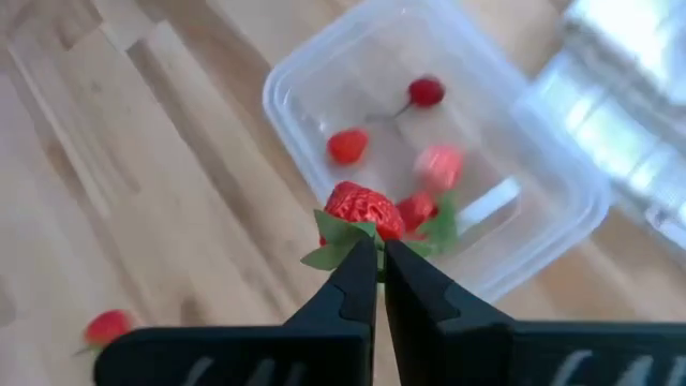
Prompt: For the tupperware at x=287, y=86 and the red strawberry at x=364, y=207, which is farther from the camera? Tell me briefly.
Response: The tupperware is further away.

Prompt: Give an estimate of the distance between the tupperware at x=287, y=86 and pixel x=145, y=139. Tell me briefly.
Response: I get 14.4 centimeters.

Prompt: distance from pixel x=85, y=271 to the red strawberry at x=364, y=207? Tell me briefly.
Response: 25.7 centimeters or so.

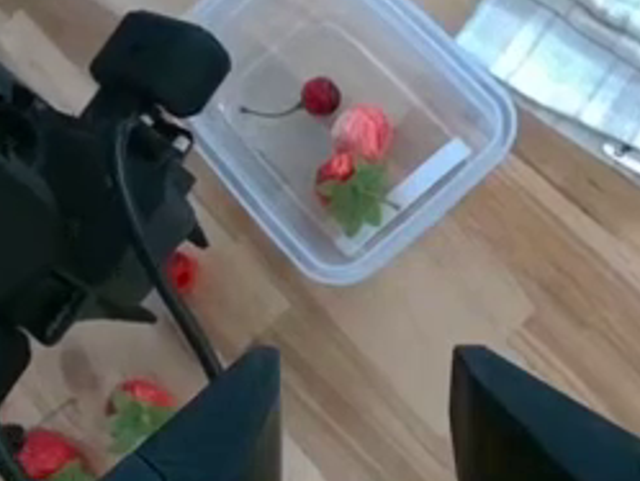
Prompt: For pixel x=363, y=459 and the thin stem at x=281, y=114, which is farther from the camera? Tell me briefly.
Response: The thin stem at x=281, y=114 is further away.

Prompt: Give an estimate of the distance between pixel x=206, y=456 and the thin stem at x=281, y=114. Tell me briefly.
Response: I get 39.7 centimeters.

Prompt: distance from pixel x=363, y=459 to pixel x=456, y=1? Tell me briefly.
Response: 24.7 centimeters or so.

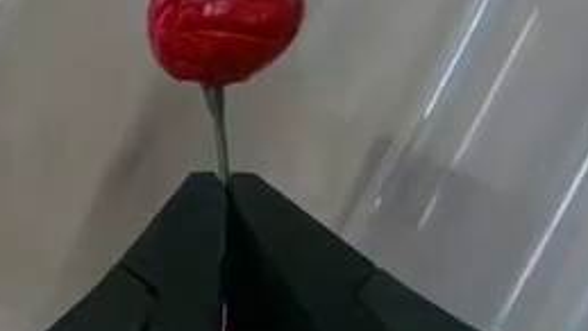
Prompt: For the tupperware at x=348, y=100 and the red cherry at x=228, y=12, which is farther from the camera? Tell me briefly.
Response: The tupperware is further away.

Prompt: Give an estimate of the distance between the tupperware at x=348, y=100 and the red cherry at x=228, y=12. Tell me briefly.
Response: I get 5.0 centimeters.

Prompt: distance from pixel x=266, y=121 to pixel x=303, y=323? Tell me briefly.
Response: 7.8 centimeters or so.

